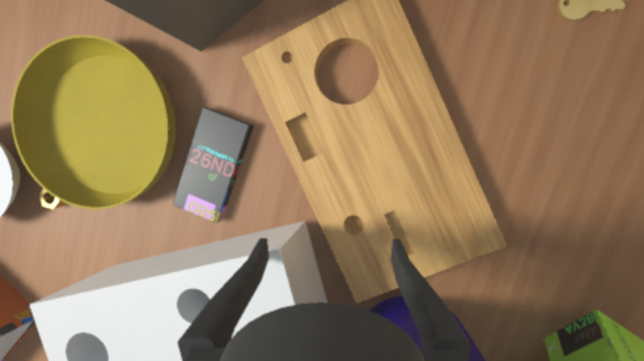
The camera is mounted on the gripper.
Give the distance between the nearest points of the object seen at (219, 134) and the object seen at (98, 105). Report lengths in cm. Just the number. 1.1
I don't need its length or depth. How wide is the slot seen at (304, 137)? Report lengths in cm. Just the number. 1.6
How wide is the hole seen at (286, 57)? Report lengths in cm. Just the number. 0.8
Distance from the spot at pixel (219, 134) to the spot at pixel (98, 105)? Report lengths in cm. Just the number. 10.4
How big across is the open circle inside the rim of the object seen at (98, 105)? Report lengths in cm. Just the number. 12.2
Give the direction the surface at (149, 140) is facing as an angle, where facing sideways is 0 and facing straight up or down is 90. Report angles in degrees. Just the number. 90
